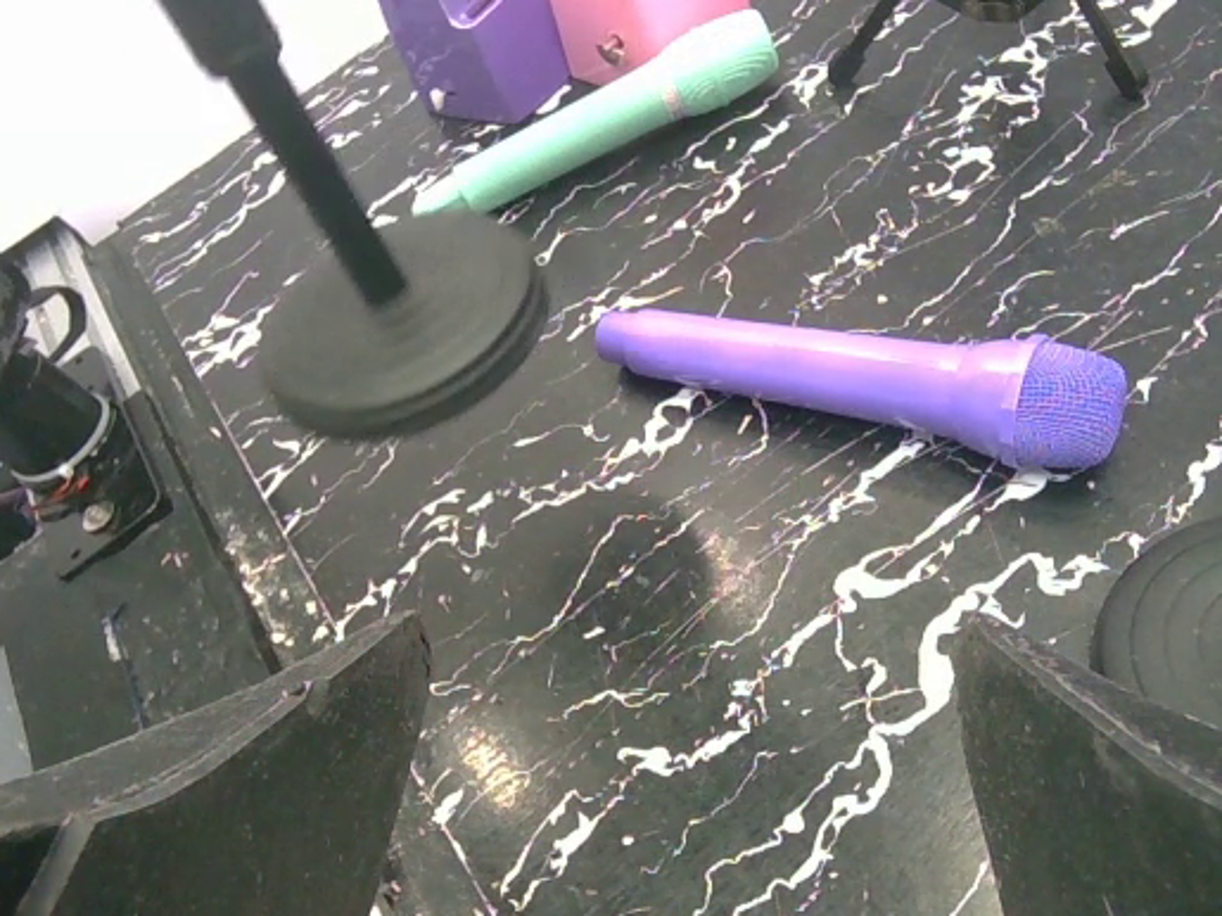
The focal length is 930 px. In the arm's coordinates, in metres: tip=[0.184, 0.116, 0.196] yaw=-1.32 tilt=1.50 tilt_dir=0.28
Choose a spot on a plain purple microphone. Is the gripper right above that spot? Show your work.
Plain purple microphone: pixel (1035, 402)
Going straight down, the gripper lands at: (870, 905)
Gap right in the picture ≈ 0.081 m
Gap up in the picture ≈ 0.151 m
Picture right, in the arm's axes = (cos(yaw), sin(yaw)) = (cos(-1.32), sin(-1.32)) = (0.248, -0.969)
Picture up, in the arm's axes = (-sin(yaw), cos(yaw)) = (0.969, 0.248)
Move = gap right * picture right + gap up * picture up = 0.081 * (0.248, -0.969) + 0.151 * (0.969, 0.248) = (0.166, -0.041) m
New position = tip + move = (0.184, 0.116) + (0.166, -0.041) = (0.350, 0.075) m
Distance to move = sqrt(0.166^2 + (-0.041)^2) = 0.171 m
Lined up (within 0.02 m)? 0.171 >= 0.02, so no
